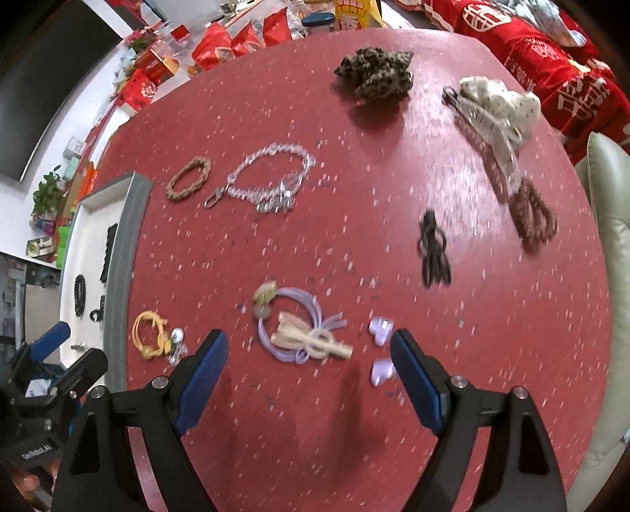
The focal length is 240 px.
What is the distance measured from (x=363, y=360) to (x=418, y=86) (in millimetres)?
283

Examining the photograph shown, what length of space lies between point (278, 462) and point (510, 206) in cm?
29.1

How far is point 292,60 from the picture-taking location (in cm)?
24.8

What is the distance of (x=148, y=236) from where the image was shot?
23.7 cm

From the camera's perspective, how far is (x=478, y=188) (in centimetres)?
15.9

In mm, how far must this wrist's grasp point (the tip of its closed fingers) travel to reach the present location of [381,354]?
61

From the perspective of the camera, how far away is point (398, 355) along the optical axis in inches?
3.96

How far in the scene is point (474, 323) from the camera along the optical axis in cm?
14.2

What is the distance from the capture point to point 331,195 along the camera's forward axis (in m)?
0.19

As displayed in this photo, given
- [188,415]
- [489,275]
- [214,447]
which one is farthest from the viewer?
[214,447]

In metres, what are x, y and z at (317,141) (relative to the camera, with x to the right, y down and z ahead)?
(0.009, -0.119, 0.204)

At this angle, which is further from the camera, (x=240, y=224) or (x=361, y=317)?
(x=240, y=224)

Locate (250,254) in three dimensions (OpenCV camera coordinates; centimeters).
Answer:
(-4.8, -1.2, 19.6)

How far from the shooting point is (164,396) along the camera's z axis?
0.207 ft

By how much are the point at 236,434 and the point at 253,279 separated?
0.14 meters

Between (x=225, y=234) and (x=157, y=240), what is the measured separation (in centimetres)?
9.6

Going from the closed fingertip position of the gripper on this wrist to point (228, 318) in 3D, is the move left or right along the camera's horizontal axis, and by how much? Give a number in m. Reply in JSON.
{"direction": "left", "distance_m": 0.067}

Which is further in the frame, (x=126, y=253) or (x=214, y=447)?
(x=126, y=253)

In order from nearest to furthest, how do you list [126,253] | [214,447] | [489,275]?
[489,275] < [214,447] < [126,253]

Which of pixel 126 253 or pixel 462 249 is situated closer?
pixel 462 249

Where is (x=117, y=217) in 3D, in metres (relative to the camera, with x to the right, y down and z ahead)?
(-0.274, -0.074, 0.261)

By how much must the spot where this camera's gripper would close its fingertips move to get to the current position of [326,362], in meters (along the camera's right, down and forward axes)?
(0.012, 0.031, 0.034)

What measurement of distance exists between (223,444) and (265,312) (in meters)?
0.14

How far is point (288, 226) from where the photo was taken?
0.19 m

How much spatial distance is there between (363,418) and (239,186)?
22.3cm

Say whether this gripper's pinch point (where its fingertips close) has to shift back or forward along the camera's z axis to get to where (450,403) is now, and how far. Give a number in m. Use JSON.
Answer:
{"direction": "back", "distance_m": 0.067}

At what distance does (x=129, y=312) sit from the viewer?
0.22 meters
